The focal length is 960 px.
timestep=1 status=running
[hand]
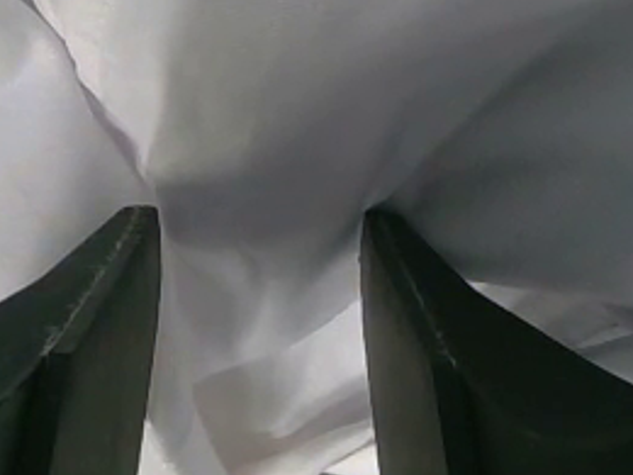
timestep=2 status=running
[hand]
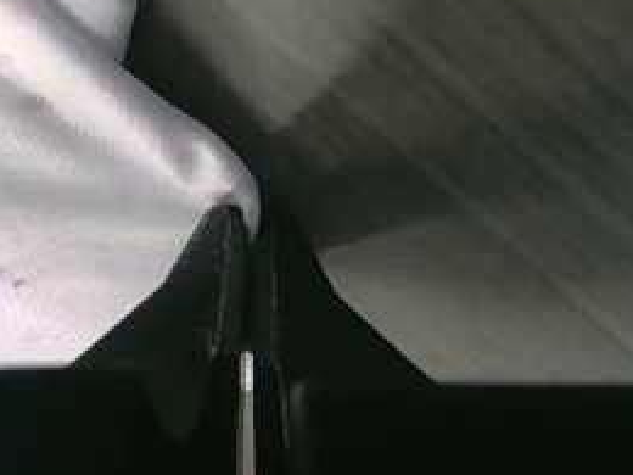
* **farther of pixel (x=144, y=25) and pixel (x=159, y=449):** Pixel (x=144, y=25).
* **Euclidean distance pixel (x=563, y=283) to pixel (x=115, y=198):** 6.7 centimeters.
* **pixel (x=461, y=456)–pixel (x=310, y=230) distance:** 11.6 centimeters.
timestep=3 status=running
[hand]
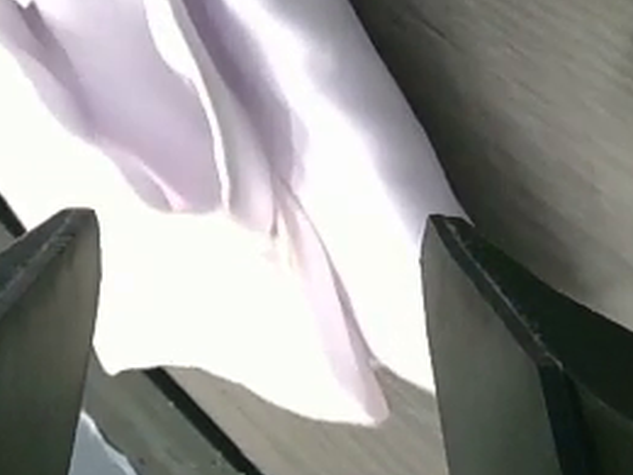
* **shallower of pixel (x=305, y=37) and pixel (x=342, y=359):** Pixel (x=305, y=37).
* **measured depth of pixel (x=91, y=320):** 14.2 centimeters.
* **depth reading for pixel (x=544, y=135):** 18.2 centimeters.
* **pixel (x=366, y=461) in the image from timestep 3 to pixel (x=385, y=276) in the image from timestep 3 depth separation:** 12.1 centimeters.
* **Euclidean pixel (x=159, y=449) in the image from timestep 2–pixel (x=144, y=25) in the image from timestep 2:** 9.6 centimeters.
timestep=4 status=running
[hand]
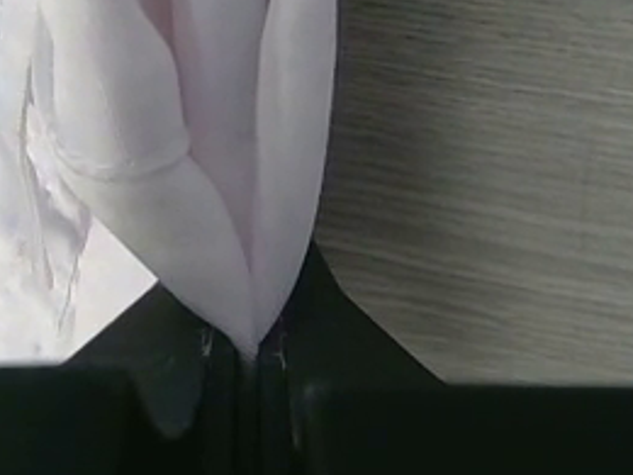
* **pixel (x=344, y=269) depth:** 26.8 centimeters.
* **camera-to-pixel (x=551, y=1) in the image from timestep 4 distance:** 22.7 centimeters.
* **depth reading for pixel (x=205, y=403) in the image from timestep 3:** 40.3 centimeters.
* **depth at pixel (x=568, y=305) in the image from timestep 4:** 25.9 centimeters.
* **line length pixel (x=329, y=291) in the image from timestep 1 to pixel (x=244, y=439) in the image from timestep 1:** 5.1 centimeters.
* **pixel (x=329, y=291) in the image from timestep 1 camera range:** 15.5 centimeters.
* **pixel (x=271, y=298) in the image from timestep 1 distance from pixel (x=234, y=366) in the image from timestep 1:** 2.3 centimeters.
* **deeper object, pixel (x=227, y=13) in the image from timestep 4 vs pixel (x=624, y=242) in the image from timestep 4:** Pixel (x=624, y=242) in the image from timestep 4.
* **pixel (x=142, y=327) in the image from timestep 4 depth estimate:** 9.6 centimeters.
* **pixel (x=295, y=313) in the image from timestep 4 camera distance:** 10.1 centimeters.
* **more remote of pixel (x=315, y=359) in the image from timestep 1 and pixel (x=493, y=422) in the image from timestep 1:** Pixel (x=315, y=359) in the image from timestep 1.
